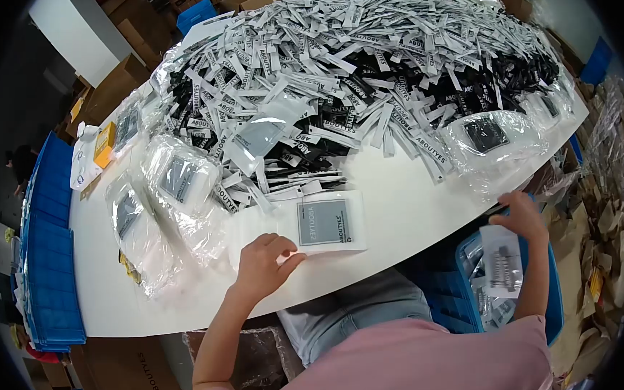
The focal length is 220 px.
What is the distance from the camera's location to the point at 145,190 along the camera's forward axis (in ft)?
1.661

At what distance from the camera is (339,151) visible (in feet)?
1.605

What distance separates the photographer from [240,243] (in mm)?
421

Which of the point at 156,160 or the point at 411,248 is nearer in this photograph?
the point at 411,248

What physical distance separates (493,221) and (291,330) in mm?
552

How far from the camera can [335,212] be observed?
42.9cm

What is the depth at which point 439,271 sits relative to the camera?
0.607 m

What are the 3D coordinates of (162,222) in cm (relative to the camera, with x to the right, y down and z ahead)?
(-38.8, 6.9, 47.4)

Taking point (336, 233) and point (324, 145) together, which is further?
point (324, 145)

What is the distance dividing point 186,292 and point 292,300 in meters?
0.272

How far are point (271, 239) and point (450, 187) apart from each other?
15.48 inches

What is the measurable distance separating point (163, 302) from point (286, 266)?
0.401 meters

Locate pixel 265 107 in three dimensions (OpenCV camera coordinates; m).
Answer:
(-0.108, -0.206, 0.483)

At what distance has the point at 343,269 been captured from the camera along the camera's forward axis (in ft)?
1.333

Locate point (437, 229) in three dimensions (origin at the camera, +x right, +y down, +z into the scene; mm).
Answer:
(263, 71, 407)

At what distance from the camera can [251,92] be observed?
0.516 m

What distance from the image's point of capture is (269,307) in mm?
403

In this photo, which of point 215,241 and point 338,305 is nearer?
point 215,241

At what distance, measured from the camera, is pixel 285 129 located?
44.5cm

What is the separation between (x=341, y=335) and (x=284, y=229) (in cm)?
26.5

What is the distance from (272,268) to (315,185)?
193mm
